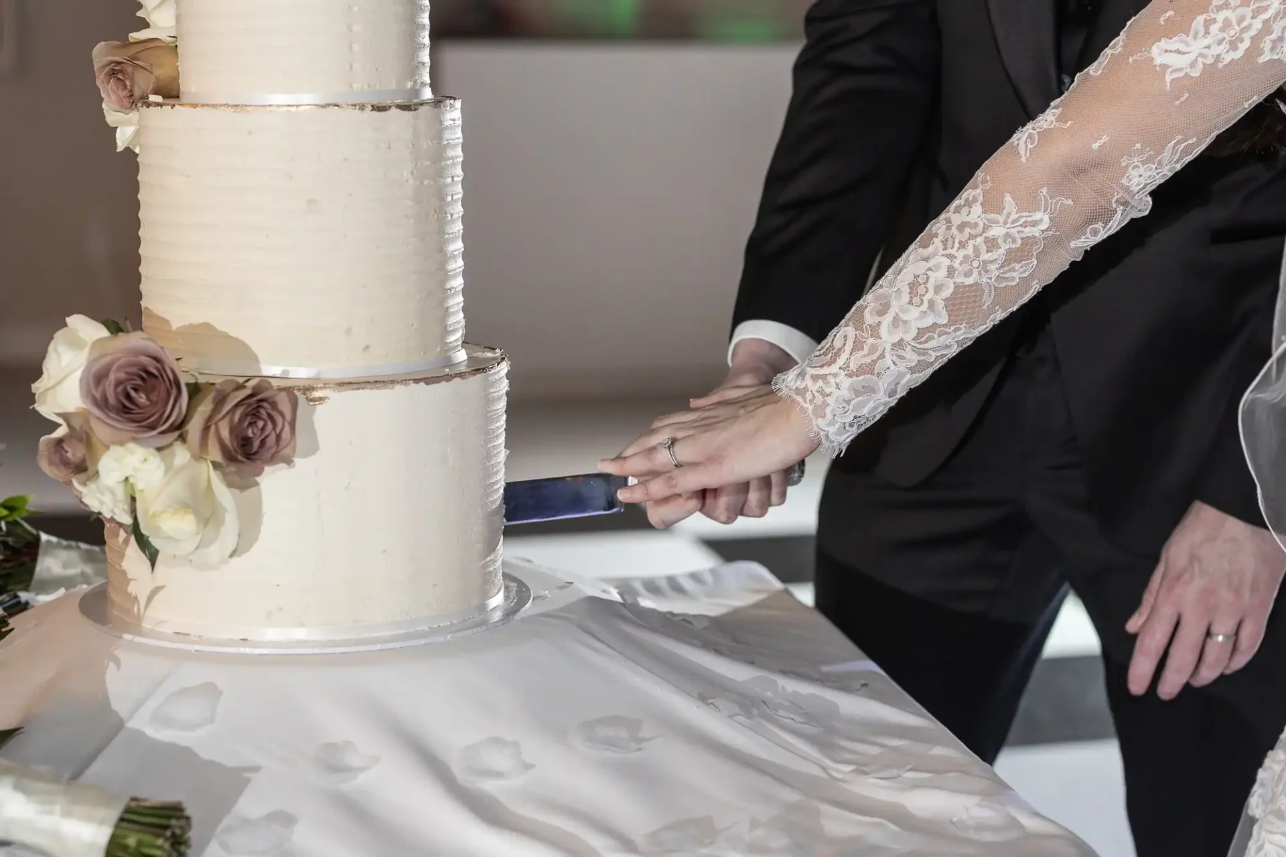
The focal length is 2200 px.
- Say the depth of the silver cake board. A rough figure will do. Tell me briefly.
- It's about 1.4 m away.
- Say the depth of the white shirt cuff. A rough figure will do. Tell me briefly.
- It's about 1.8 m away.
- Say the depth of the cake knife. A rough figure will do. Tell me briefly.
- It's about 1.6 m away.
